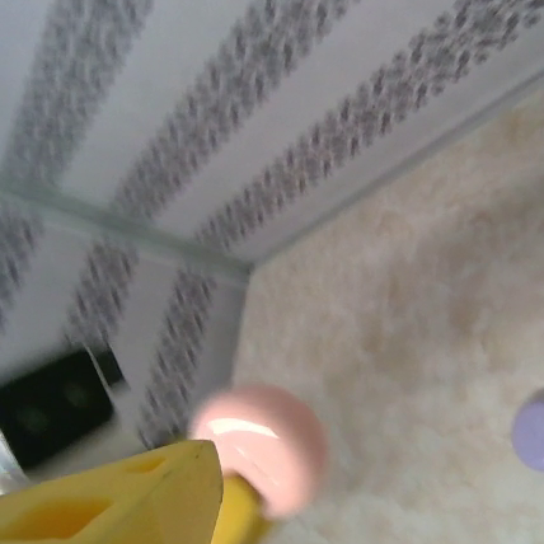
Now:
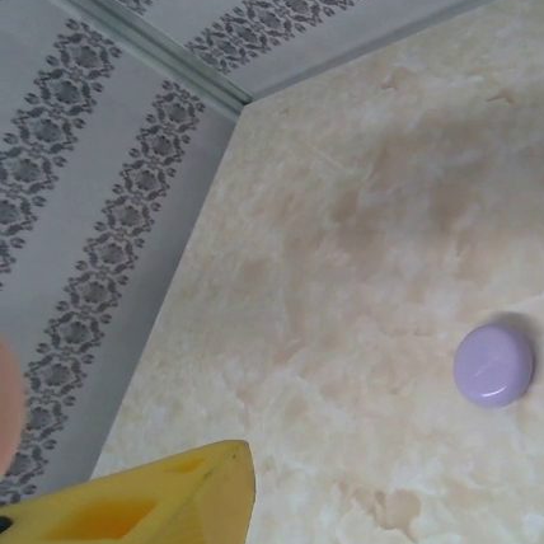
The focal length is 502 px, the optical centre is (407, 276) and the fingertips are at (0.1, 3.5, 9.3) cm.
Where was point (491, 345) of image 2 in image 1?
[538, 418]
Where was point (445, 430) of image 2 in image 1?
[522, 503]
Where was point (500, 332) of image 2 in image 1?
[542, 406]
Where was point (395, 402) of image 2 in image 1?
[471, 493]
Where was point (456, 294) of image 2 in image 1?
[494, 384]
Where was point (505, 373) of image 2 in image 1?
out of view
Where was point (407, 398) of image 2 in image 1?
[480, 486]
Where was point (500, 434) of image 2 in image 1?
out of view
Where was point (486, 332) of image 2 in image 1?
[530, 409]
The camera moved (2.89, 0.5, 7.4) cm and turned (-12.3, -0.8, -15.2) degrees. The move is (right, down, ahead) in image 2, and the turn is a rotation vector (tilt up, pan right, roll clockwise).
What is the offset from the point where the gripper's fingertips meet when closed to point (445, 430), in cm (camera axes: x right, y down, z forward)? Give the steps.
Same point in image 1: (522, 503)
Lens distortion: small
Without the rotation = (522, 503) rotated by (12.3, 0.8, 15.2) degrees = (475, 405)
Parallax in x = 475 - 445 = 30 px
Pixels from centre = 475 - 407 = 68 px
Depth = (focal length * move right - pixels from centre * move ahead) / parallax = (502 * 2.89 - 68 * 7.4) / 30 = (1450.78 - 503.2) / 30 = 947.58 / 30 = 31.6 cm
Right of the camera = (x - centre x) * depth / focal length = (445 - 407) * 31.6 / 502 = 2.4 cm
Down from the camera = (y - centre y) * depth / focal length = (430 - 276) * 31.6 / 502 = 9.7 cm
From the fingertips = (right, down, depth) - fingertips = (2.4, 9.7, 31.6) - (0.1, 3.5, 9.3) = (2.3, 6.2, 22.3) cm
Between the fingers? no
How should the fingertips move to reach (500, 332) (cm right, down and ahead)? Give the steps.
Same point in image 1: (542, 406)
Lens distortion: small
Without the rotation = (542, 406) rotated by (12.3, 0.8, 15.2) degrees = (521, 327)
Parallax in x = 521 - 500 = 21 px
Pixels from centre = 521 - 407 = 114 px
Depth = (focal length * move right - pixels from centre * move ahead) / parallax = (502 * 2.89 - 114 * 7.4) / 21 = (1450.78 - 843.6) / 21 = 607.18 / 21 = 28.9 cm
Right of the camera = (x - centre x) * depth / focal length = (500 - 407) * 28.9 / 502 = 5.4 cm
Down from the camera = (y - centre y) * depth / focal length = (332 - 276) * 28.9 / 502 = 3.2 cm
From the fingertips = (right, down, depth) - fingertips = (5.4, 3.2, 28.9) - (0.1, 3.5, 9.3) = (5.3, -0.3, 19.6) cm
Between the fingers? no
